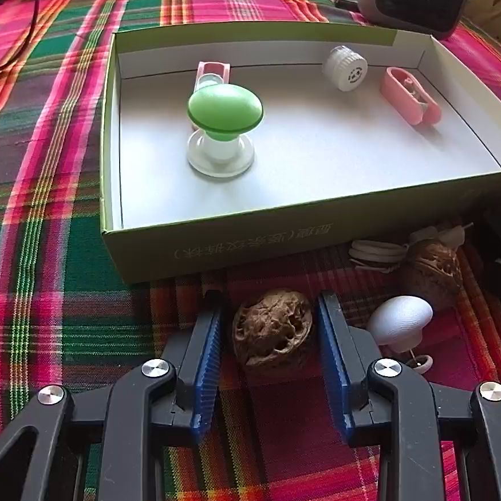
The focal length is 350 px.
Is the wrinkled brown walnut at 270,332 narrow enough for a 1.3 centimetres grip?
A. Yes
B. No
Answer:
B. No
To get to the shallow cardboard box at 340,169, does the wrinkled brown walnut need to travel up or down in the frame?
A. up
B. down
Answer:
A. up
relative to the camera, is the shallow cardboard box at 340,169 farther or closer than the wrinkled brown walnut?
A. farther
B. closer
Answer:
A. farther
If the camera stays put, does the shallow cardboard box at 340,169 need to go right or left to end up horizontally centred?
A. left
B. right
Answer:
A. left
